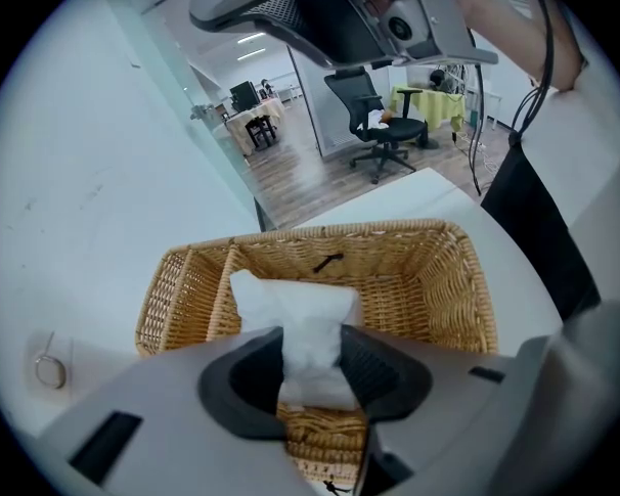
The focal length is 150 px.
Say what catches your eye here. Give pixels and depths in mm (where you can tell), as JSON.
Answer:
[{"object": "basket", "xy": [436, 288], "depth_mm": 100}, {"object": "office chair", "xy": [379, 105]}, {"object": "tissue", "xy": [297, 310]}]

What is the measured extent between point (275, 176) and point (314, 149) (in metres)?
0.623

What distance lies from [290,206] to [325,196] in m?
0.330

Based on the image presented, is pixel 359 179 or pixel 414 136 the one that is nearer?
pixel 414 136

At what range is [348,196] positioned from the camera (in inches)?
48.11

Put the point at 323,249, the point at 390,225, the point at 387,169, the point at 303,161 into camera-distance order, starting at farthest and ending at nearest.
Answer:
the point at 303,161
the point at 387,169
the point at 323,249
the point at 390,225

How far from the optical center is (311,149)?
70.83 inches

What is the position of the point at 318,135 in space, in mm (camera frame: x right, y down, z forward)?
(89, -1200, 1430)

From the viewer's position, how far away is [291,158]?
6.014ft

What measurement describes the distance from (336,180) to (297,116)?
280.1cm

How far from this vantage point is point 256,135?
228.7 centimetres

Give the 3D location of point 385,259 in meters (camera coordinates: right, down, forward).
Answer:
(0.063, 0.009, 0.121)

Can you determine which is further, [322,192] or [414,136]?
[322,192]

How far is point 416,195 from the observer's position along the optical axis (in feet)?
0.642

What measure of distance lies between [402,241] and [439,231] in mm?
26

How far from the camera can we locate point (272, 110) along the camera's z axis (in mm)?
1760

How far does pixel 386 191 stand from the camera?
21.5cm

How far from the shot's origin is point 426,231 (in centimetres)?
8.7
